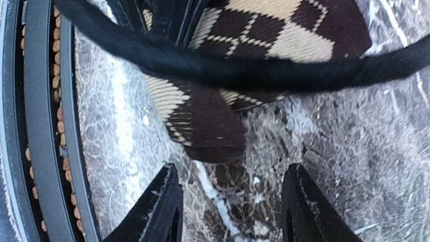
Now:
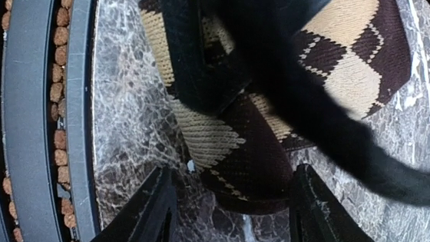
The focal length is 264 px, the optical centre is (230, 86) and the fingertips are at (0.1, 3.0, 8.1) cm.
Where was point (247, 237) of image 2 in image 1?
[204, 185]
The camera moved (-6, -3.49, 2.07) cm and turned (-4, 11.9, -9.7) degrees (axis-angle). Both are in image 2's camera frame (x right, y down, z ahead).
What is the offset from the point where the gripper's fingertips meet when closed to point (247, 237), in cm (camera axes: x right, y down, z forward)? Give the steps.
Same point in image 1: (204, 185)
Lens distortion: large, but it mostly cancels out here
With the camera's turn undone = (204, 185) rotated by (4, -11.9, 9.7) degrees = (133, 158)
Shift in x = 133 - 247 = -114 px
Pixels from centre = 133 - 230 = -97 px
Depth = (focal length · move right - pixels from centre · move ahead) / shift = (264 · (-6) - (-97) · 2.07) / (-114) = (-1584 - (-200.79)) / (-114) = -1383.21 / (-114) = 12.1 cm
Right of the camera ≈ 0.9 cm
Down from the camera ≈ 7.8 cm
Offset = (right, down, depth) - fingertips = (0.9, 7.8, 12.1) - (0.1, 3.0, 8.1) = (0.8, 4.8, 4.0) cm
If I closed now, would that point be between the fingertips? no
